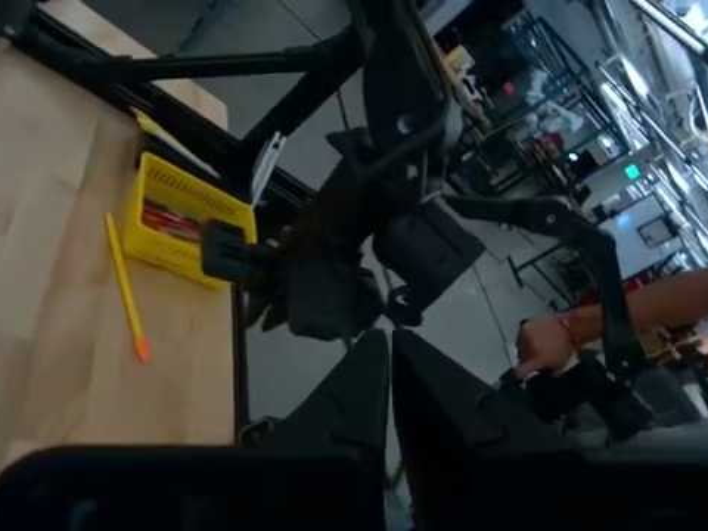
Question: Quick one: how much further out is the spot at pixel 596,188 than the spot at pixel 99,326, in m? Roughly is fine.
Answer: Subtracting the depth of the spot at pixel 99,326 from that of the spot at pixel 596,188 gives 4.6 m.

Question: Can you tell if the spot at pixel 227,432 is closer to the camera than the spot at pixel 642,151?
Answer: yes

Question: Depth-wise, how much farther is the spot at pixel 475,87 than the spot at pixel 272,255, in m? Roughly is fine.
Answer: The extra depth of the spot at pixel 475,87 over the spot at pixel 272,255 is 4.6 m.

Question: Camera-to-spot at pixel 556,130 range, in m? Roughly is fine.
Answer: The distance from the camera to the spot at pixel 556,130 comes out to 5.0 m.

Question: How far would I have to move to get from the spot at pixel 642,151 to the spot at pixel 99,326 in a straight line, in m? Roughly is fine.
Answer: The spot at pixel 642,151 and the spot at pixel 99,326 sit about 5.6 m from each other.

